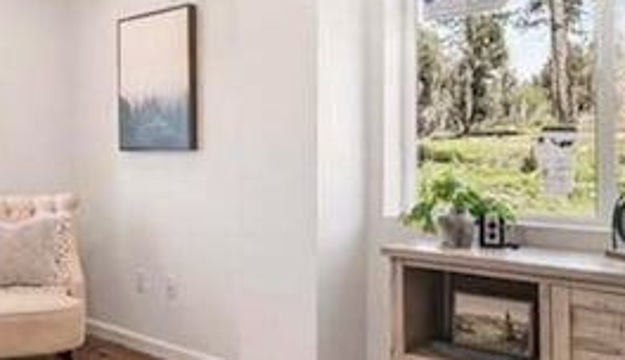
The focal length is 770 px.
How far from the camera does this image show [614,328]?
8.83 feet

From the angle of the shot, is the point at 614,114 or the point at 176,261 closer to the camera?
the point at 614,114

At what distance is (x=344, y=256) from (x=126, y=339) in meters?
2.04

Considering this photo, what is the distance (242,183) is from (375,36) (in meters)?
0.90

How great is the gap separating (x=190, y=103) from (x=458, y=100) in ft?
5.21

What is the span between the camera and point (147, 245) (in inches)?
188

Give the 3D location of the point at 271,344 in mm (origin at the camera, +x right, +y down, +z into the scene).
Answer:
(-204, 733, 3575)

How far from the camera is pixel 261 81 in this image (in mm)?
3526

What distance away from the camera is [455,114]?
357cm

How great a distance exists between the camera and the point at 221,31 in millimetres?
4277

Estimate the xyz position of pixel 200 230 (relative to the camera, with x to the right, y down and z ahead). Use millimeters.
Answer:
(-662, 293, 4471)

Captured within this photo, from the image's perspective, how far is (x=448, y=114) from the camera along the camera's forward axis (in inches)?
141

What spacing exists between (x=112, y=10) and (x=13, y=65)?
0.76m

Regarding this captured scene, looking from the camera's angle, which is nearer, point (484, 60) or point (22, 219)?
point (484, 60)

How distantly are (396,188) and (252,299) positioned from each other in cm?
83

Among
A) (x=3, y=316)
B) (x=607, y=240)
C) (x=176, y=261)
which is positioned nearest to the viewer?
(x=607, y=240)

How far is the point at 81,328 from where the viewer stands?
4.02m

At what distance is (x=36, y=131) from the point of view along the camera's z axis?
498 centimetres

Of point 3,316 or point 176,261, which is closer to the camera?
point 3,316

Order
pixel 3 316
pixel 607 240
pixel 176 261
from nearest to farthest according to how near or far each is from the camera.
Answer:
pixel 607 240 < pixel 3 316 < pixel 176 261

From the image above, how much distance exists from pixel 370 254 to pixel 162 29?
1908 millimetres

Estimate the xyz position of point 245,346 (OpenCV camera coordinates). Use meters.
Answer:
(-0.33, 0.77, 3.68)

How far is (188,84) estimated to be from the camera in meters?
4.40
